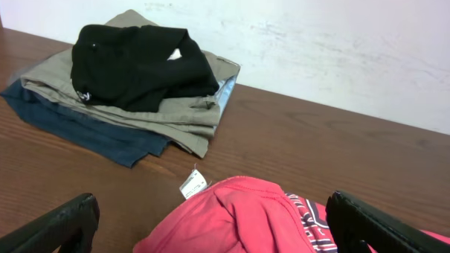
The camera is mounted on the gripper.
- forward TCP travel left to the cloth near (125, 75) (cm): 25
- L/R of the cloth near (125, 75) w.r.t. gripper: left
